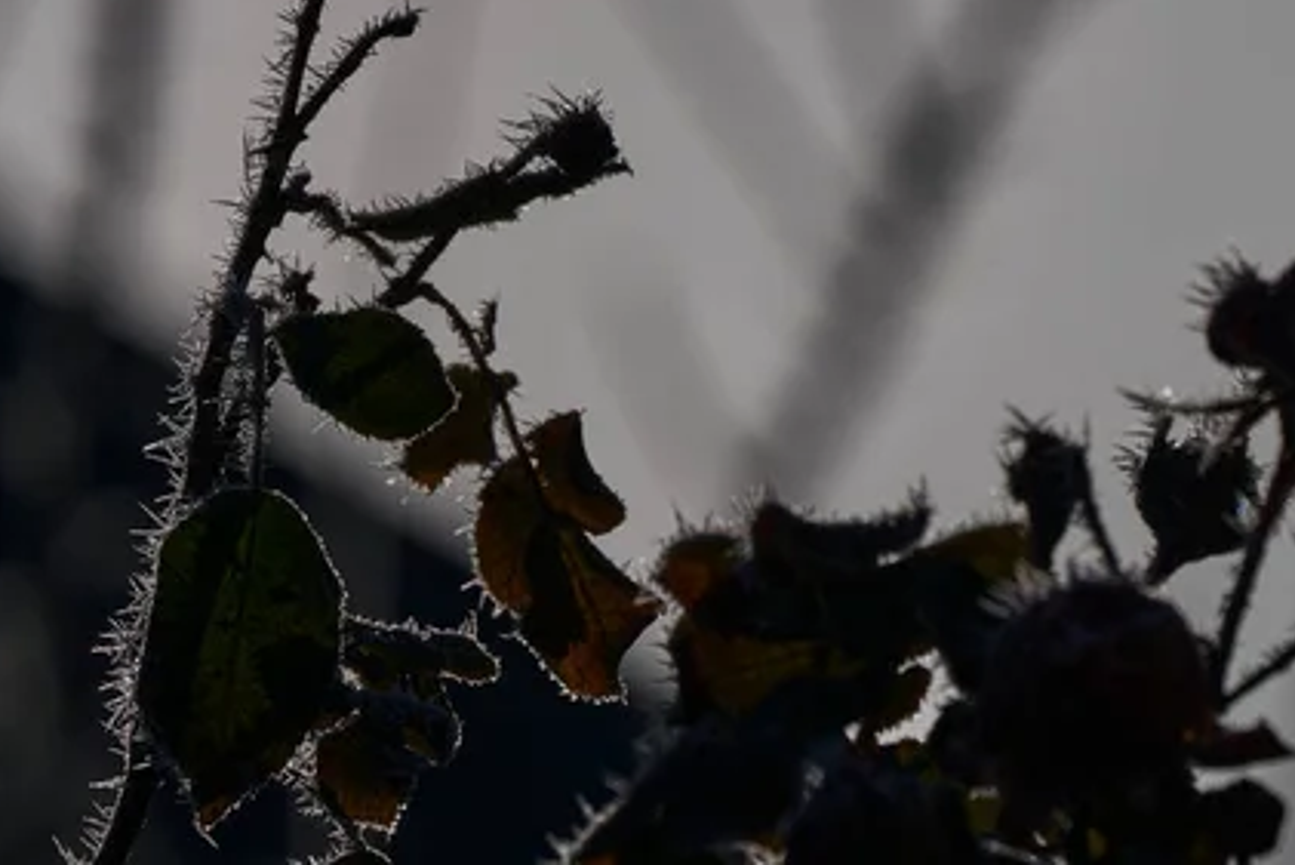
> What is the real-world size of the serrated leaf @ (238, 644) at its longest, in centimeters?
around 3.9 centimeters
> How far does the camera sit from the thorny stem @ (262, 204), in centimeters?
55.0 centimeters from the camera.
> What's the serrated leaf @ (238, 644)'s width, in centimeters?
Approximately 2.2 centimeters.
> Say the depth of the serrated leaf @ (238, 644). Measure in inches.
Maybe 20.7 inches.
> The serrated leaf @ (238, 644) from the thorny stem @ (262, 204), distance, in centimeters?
Just about 5.7 centimeters.
